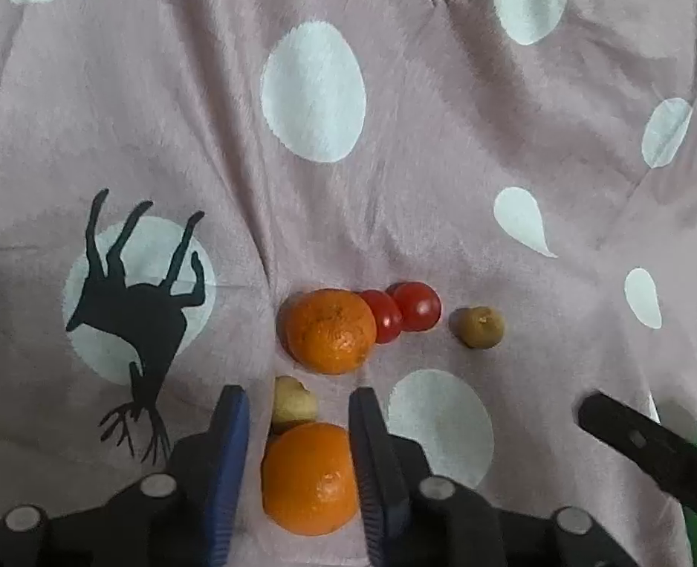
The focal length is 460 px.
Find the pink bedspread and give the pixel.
[380, 24]
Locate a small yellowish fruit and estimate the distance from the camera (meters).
[291, 399], 0.18 metres
